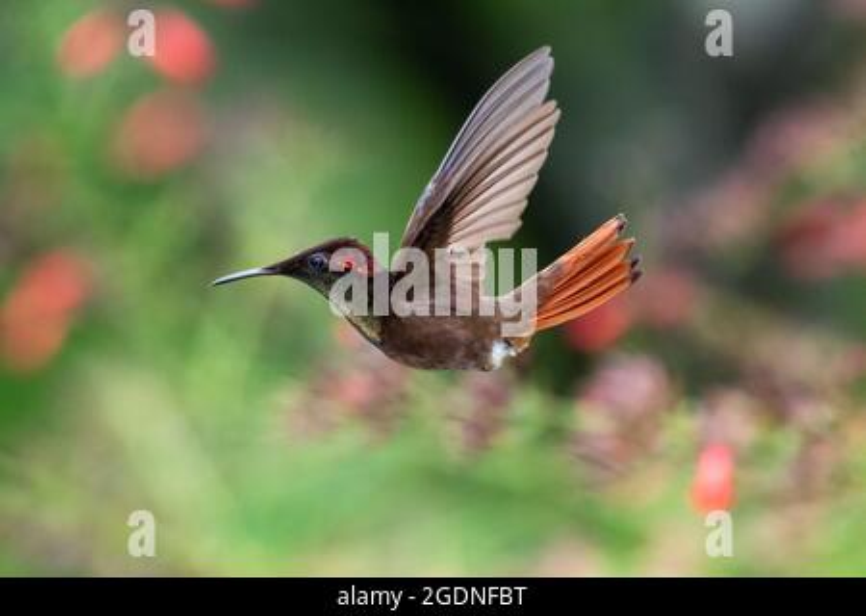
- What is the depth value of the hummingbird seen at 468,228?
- about 0.381 m
